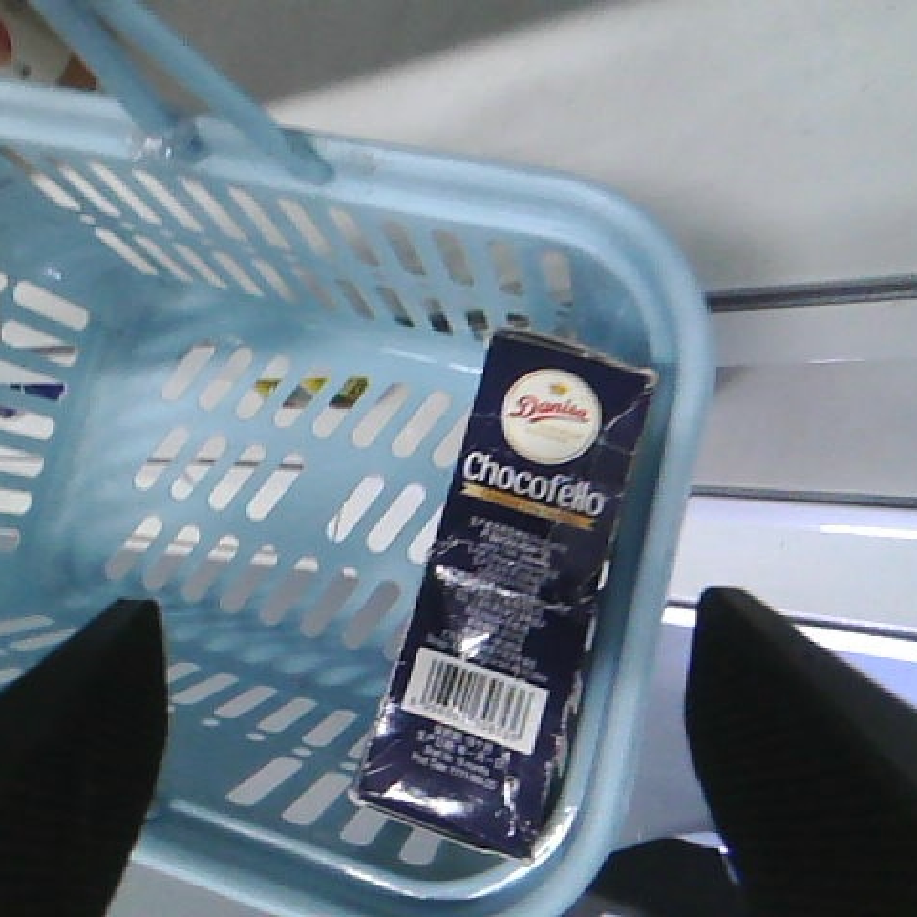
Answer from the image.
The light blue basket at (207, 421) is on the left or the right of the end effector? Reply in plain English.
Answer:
The light blue basket at (207, 421) lies to the gripper's left.
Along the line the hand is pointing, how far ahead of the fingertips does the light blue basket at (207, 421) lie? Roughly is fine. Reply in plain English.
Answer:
Measured along the approach axis, the fingertips are short of the light blue basket at (207, 421) by 29 cm.
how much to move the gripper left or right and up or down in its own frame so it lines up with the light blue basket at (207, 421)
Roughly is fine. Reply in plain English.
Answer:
Aligning the claw with the light blue basket at (207, 421) in the gripper's own frame takes 9 cm to the left and 8 cm down.
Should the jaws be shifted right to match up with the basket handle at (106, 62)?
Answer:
No
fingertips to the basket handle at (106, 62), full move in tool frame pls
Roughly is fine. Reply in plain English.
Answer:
Using the gripper's own axes, the move from the fingertips to the basket handle at (106, 62) is 8 cm to the left, 7 cm up and 15 cm forward.
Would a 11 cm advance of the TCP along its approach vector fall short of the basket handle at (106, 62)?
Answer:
Yes
